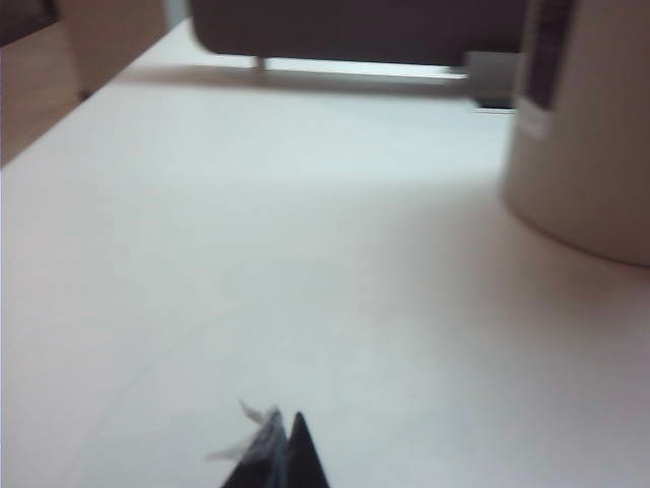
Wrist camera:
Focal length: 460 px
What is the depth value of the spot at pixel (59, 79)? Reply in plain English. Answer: It's roughly 284.4 centimetres from the lens.
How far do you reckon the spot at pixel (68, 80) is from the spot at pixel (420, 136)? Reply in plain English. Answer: Roughly 299.4 centimetres in a straight line.
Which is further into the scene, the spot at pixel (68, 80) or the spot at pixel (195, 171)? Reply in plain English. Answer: My answer is the spot at pixel (68, 80).
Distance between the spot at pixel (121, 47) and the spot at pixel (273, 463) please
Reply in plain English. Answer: It's about 236.0 centimetres.
